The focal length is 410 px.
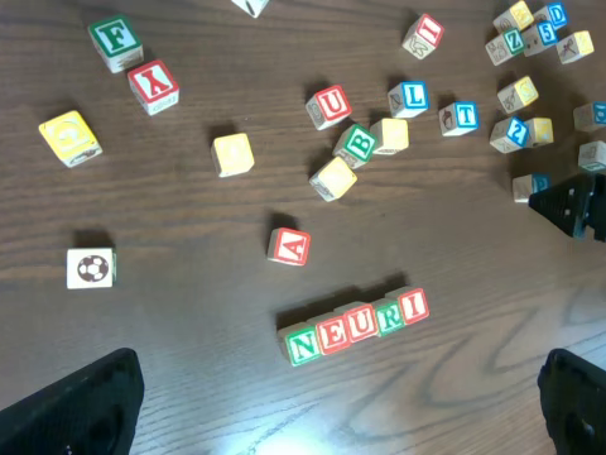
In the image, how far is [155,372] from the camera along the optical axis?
14.47 inches

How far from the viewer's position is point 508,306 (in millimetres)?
485

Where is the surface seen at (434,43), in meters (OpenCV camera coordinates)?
(0.148, -0.206, 0.446)

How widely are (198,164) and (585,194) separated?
0.38m

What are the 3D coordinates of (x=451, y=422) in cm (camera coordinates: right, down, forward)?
(16.8, 22.1, 45.0)

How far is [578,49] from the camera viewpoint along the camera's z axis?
20.35 inches

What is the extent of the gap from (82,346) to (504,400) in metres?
0.45

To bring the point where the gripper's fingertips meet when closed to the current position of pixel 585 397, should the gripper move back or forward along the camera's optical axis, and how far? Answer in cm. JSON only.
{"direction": "back", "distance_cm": 2.3}

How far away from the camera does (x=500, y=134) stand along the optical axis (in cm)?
48.0

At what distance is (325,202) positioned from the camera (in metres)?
0.42

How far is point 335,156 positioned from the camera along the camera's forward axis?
0.43 metres

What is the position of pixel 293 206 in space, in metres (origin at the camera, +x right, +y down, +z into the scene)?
(-0.009, -0.021, 0.414)

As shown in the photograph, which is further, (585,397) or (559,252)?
(559,252)

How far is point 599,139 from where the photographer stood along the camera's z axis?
0.56 meters

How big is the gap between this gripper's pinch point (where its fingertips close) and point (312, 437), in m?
0.35

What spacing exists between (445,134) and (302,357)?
0.30 metres

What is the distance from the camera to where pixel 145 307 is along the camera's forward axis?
369 millimetres

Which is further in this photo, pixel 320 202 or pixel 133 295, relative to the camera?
pixel 320 202

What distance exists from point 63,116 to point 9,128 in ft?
0.17

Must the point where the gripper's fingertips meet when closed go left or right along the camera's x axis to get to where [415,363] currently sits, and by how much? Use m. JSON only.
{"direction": "right", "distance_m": 0.118}

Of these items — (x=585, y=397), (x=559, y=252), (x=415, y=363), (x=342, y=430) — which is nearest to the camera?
(x=585, y=397)

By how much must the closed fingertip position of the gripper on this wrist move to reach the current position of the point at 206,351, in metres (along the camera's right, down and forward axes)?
(-0.094, 0.079, 0.286)

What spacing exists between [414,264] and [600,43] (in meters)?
0.47

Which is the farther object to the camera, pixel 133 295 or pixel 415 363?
pixel 415 363

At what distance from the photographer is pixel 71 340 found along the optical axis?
35.2 centimetres

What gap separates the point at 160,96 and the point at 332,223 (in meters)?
0.20

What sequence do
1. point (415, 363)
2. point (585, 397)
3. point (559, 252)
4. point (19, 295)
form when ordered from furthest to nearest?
point (559, 252)
point (415, 363)
point (19, 295)
point (585, 397)
